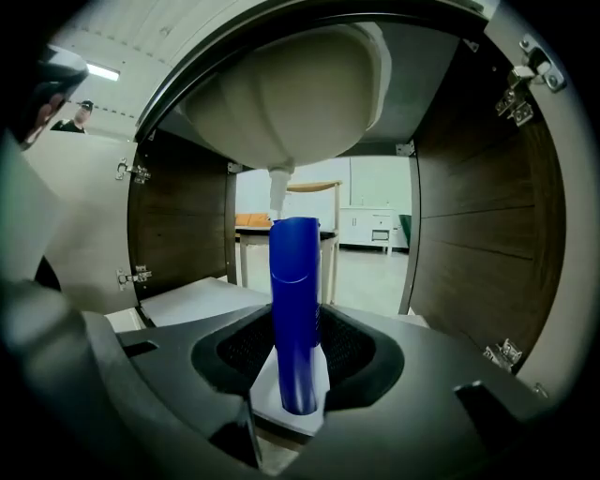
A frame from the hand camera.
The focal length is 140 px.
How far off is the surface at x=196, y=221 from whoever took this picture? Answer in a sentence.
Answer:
The depth is 44.4 centimetres.
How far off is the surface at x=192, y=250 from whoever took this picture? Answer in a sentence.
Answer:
The depth is 43.5 centimetres.
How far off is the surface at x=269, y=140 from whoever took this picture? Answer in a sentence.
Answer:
The depth is 24.1 centimetres.
